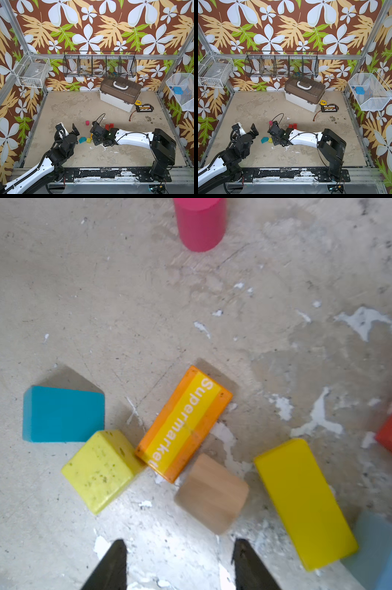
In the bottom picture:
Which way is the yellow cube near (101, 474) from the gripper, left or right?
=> left
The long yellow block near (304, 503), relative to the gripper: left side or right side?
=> right
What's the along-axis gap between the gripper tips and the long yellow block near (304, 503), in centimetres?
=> 3.3
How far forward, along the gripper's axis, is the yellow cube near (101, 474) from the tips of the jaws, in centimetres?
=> 4.0
